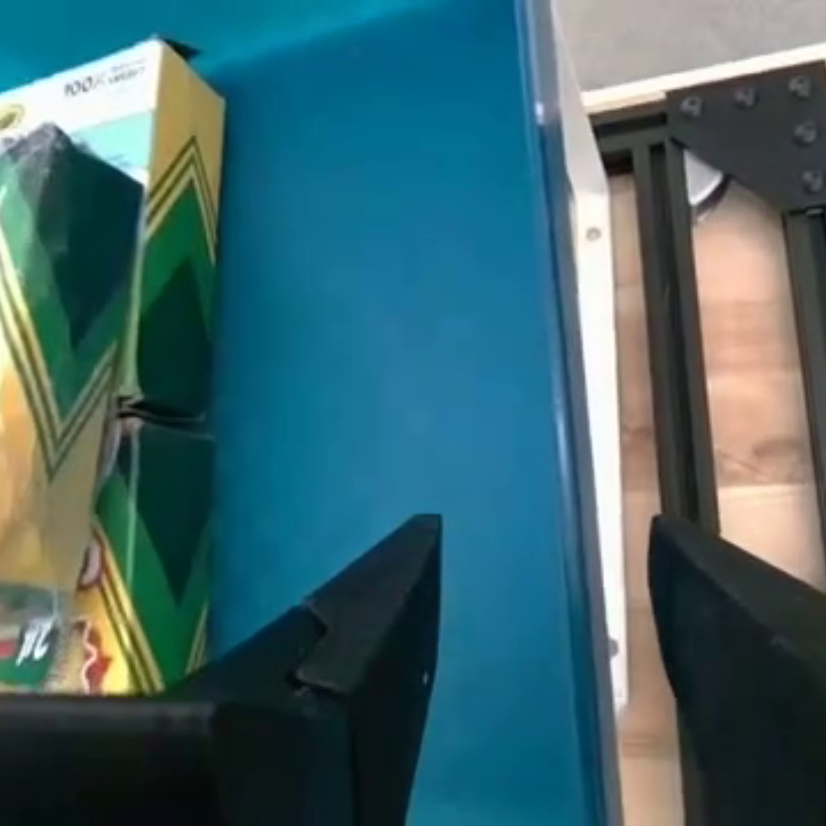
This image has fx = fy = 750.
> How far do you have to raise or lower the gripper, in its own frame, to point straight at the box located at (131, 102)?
It's 6.5 cm up in the gripper's frame.
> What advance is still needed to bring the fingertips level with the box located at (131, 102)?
That'd be 10.1 cm.
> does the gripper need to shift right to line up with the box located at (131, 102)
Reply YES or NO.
NO
